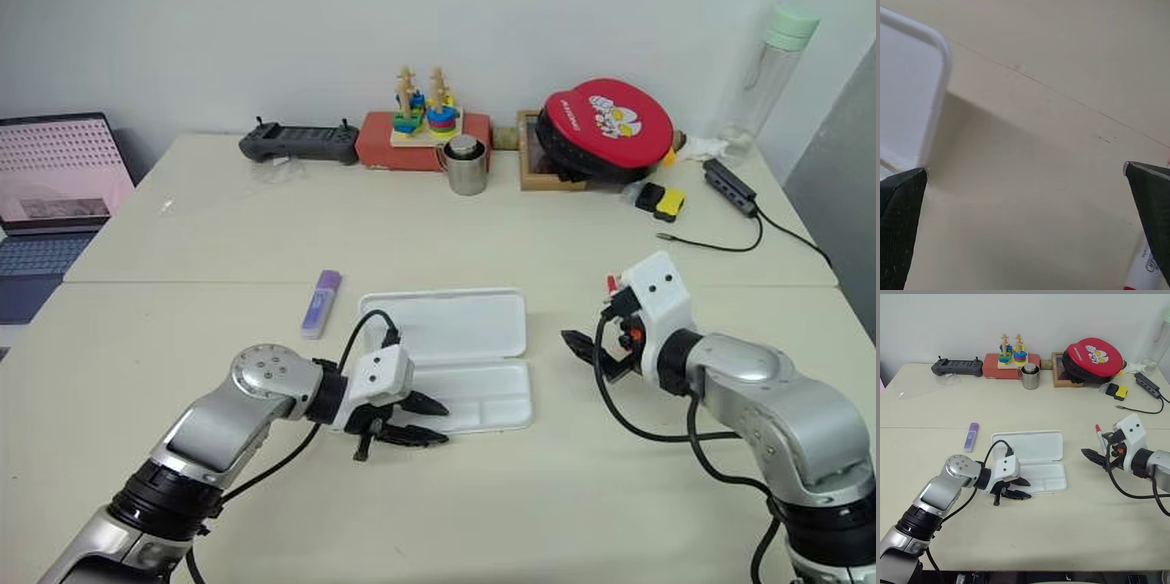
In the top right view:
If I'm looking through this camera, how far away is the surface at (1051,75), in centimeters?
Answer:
Around 26.6 centimeters.
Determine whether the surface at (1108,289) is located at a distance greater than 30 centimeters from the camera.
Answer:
No.
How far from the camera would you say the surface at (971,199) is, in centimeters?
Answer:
That's 18.5 centimeters.
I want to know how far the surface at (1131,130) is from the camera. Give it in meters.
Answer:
Approximately 0.236 meters.
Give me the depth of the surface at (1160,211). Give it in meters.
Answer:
I'd say 0.084 meters.
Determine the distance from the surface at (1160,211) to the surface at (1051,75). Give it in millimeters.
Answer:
I get 200 millimeters.
